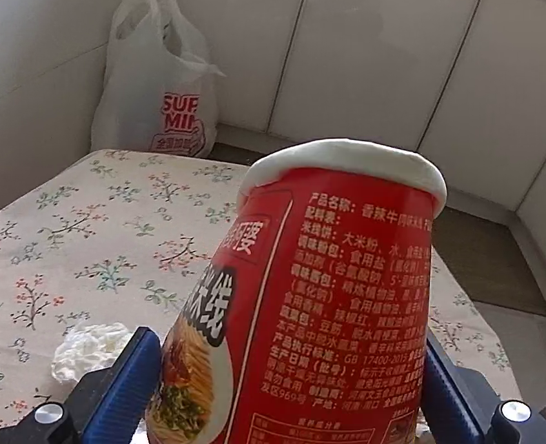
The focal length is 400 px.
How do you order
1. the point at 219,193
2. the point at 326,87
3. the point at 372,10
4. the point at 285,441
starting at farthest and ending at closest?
the point at 326,87 > the point at 372,10 > the point at 219,193 > the point at 285,441

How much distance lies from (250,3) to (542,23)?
75.1 centimetres

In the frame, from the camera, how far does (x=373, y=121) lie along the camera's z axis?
1005mm

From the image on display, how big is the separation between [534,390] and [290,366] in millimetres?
870

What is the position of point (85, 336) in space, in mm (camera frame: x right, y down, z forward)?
(-141, 85, 266)

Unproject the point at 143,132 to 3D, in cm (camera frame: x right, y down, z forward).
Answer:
(-28.2, -19.5, 82.3)

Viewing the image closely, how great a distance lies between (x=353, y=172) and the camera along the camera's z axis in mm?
90

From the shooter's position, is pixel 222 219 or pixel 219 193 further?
pixel 219 193

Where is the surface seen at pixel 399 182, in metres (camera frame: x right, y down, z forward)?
(0.030, -0.009, 0.090)

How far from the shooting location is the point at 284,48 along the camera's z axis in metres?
0.908

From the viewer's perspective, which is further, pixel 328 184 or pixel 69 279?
pixel 69 279

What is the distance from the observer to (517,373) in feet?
2.277

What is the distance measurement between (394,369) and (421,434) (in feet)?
0.825

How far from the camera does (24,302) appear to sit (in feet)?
0.977

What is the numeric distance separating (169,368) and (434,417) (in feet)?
0.224

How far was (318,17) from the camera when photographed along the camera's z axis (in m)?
0.856

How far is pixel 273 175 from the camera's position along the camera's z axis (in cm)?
9.8

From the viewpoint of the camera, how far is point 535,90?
0.869m

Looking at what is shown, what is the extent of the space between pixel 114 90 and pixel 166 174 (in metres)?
0.412

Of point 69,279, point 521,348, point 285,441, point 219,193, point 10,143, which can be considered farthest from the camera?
point 521,348

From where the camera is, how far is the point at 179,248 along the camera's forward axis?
1.309 feet

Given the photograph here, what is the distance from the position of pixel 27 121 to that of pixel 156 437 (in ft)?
2.220

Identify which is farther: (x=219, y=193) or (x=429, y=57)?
(x=429, y=57)
